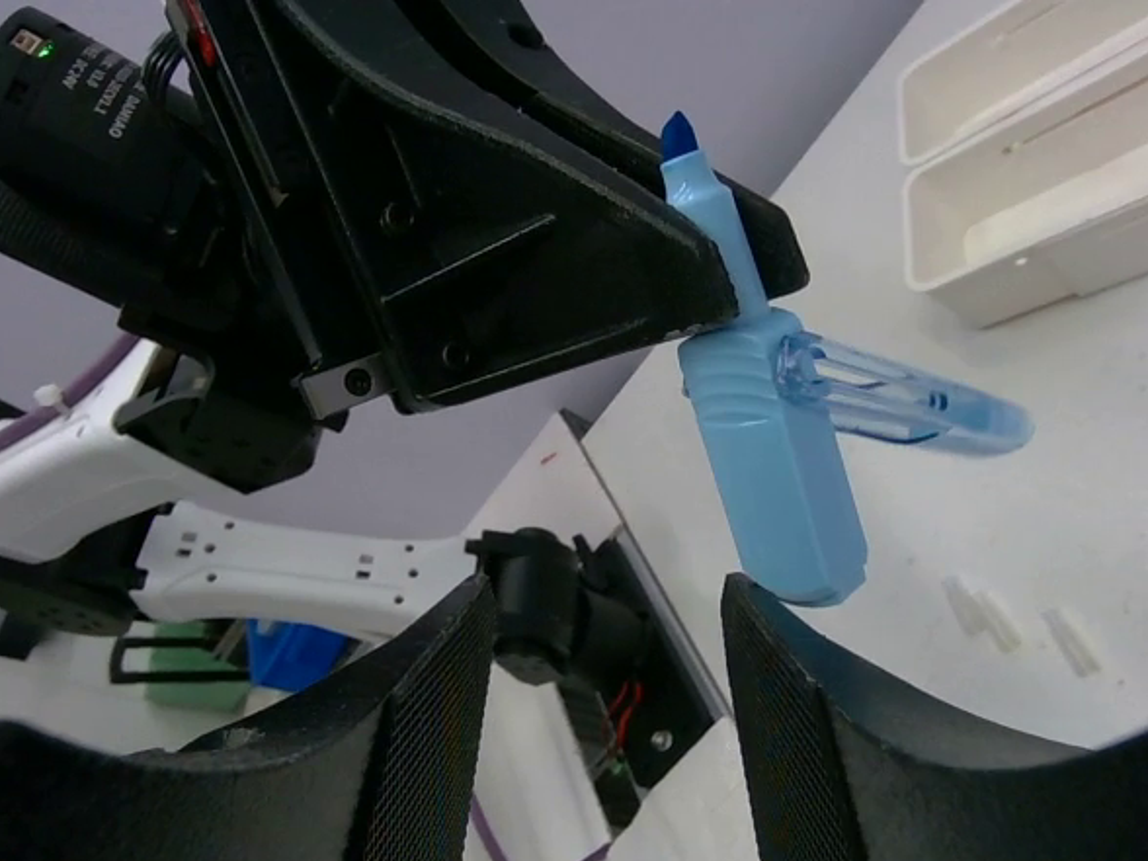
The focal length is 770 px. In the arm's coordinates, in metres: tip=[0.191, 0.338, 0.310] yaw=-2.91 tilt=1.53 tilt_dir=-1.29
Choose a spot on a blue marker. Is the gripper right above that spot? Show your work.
Blue marker: at (778, 463)
Where the gripper would land: (1132, 815)
Gap right in the picture ≈ 0.046 m, after correcting for the viewing angle (in raw pixels, the point is left of the landing spot)
Gap up in the picture ≈ -0.004 m
Picture right, in the arm's axes = (cos(yaw), sin(yaw)) = (cos(-2.91), sin(-2.91)) = (-0.973, -0.230)
Picture up, in the arm's axes = (-sin(yaw), cos(yaw)) = (0.230, -0.973)
Move = gap right × picture right + gap up × picture up = 0.046 × (-0.973, -0.230) + (-0.004) × (0.230, -0.973) = (-0.046, -0.007) m
Target = tip + move = (0.191, 0.338) + (-0.046, -0.007) = (0.145, 0.331) m
Distance to move = √((-0.046)² + (-0.007)²) = 0.047 m
Lined up (within 0.02 m)? 0.047 ≥ 0.02, so no
